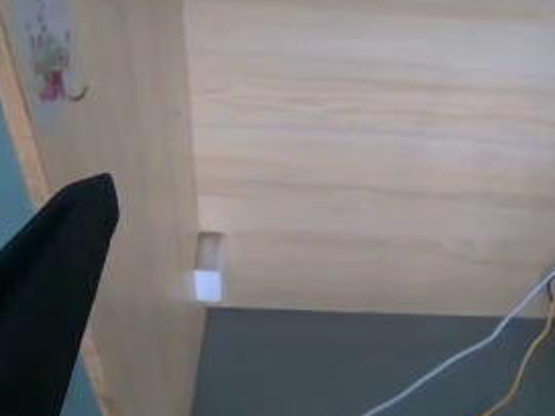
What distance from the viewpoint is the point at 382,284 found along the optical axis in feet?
3.882

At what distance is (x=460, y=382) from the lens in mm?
1144

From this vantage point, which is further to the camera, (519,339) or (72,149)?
(519,339)

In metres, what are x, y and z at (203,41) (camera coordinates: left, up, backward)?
(0.089, 0.200, -0.862)

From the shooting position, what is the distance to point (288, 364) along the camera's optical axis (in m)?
1.159

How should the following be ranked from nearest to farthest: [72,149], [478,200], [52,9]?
[52,9]
[72,149]
[478,200]

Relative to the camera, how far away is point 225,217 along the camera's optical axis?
42.36 inches

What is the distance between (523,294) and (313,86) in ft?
1.883

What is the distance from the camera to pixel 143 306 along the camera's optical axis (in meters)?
0.686

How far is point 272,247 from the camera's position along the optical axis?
1.126m

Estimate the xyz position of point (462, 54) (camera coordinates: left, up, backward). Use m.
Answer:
(-0.232, 0.191, -0.862)

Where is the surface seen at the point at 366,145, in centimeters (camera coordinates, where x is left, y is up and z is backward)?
(-12.6, 8.4, -96.9)

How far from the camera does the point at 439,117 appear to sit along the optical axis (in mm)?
930

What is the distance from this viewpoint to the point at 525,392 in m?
1.134

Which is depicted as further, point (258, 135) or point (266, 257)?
point (266, 257)

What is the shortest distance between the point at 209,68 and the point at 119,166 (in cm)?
35.7

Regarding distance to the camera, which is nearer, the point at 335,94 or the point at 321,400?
the point at 335,94

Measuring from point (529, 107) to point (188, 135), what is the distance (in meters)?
0.452

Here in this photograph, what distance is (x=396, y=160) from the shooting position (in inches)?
38.85

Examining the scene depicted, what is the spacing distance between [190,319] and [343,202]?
0.285 metres

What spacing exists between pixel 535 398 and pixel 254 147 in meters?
0.630

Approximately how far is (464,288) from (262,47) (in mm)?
580

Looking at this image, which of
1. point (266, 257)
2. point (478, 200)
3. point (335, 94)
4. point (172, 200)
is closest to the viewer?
point (172, 200)
